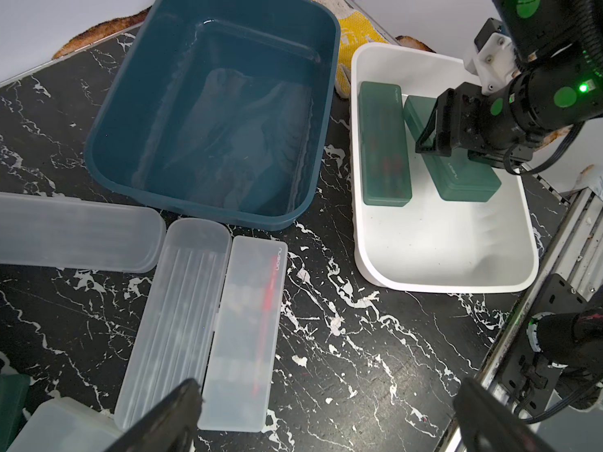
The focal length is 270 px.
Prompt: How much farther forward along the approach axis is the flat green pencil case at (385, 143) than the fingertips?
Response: Approx. 33.0 cm

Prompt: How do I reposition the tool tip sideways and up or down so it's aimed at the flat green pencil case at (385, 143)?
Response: 7.5 cm to the right, 2.6 cm up

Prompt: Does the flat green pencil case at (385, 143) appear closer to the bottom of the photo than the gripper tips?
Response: No

